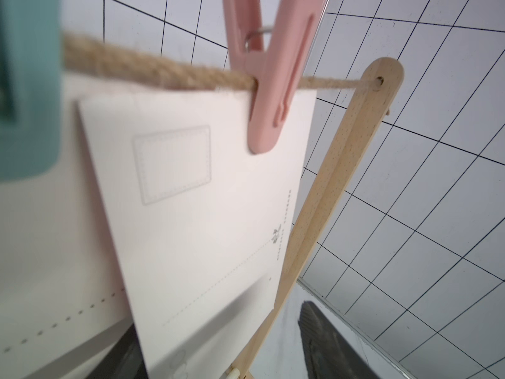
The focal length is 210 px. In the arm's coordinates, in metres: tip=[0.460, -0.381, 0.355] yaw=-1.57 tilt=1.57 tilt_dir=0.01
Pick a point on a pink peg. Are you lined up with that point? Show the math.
Pink peg: at (271, 99)
Spot straight below the gripper: (225, 309)
Offset right in the image ≈ -0.009 m, ignoring height (the point only appears right of the landing spot because of the viewpoint)
Offset up in the image ≈ 0.005 m
Image right, in the arm's axes = (cos(yaw), sin(yaw)) = (cos(-1.57), sin(-1.57)) = (0.001, -1.000)
Image up, in the arm's axes = (-sin(yaw), cos(yaw)) = (1.000, 0.001)
Move = offset right × image right + offset up × image up = -0.009 × (0.001, -1.000) + 0.005 × (1.000, 0.001) = (0.005, 0.009) m
New position = tip + move = (0.460, -0.381) + (0.005, 0.009) = (0.465, -0.372) m
Distance to move = √(0.005² + 0.009²) = 0.010 m
Lined up (within 0.02 m)? 0.010 < 0.02, so yes
